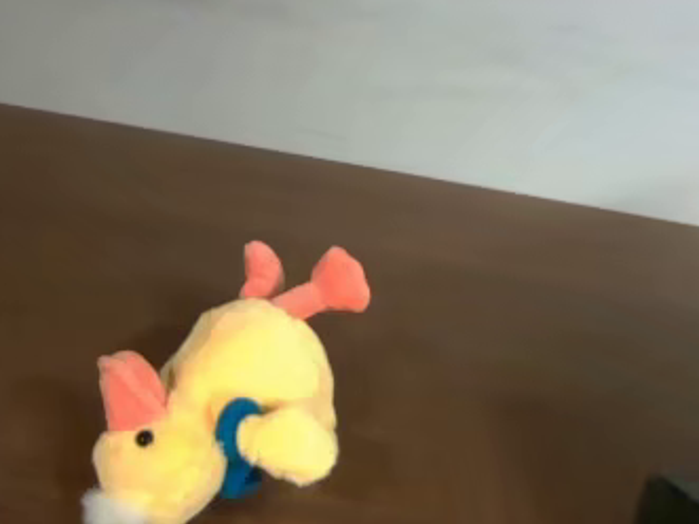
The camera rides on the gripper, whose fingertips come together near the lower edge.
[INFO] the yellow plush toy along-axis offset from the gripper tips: 0.143m.
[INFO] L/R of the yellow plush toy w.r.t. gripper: Left.
